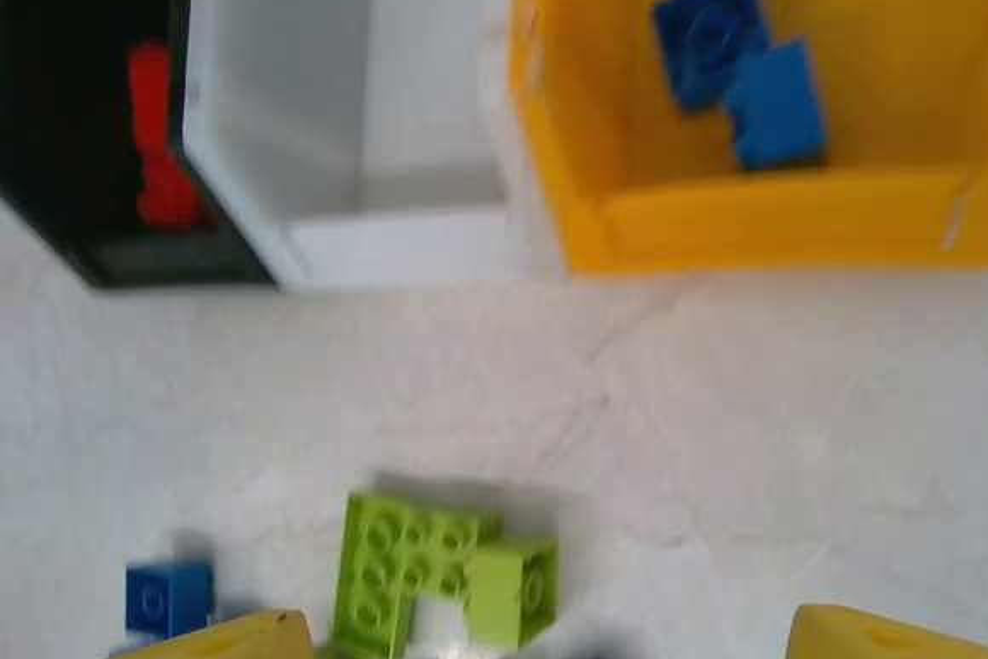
With pixel columns counted from the left edge, is the black rectangular open-top plastic bin at (70, 31)'s column minus the centre column negative or positive? -> negative
If every pixel's x were replaced by width minus x, which side would the black rectangular open-top plastic bin at (70, 31) land on, right or left? -> right
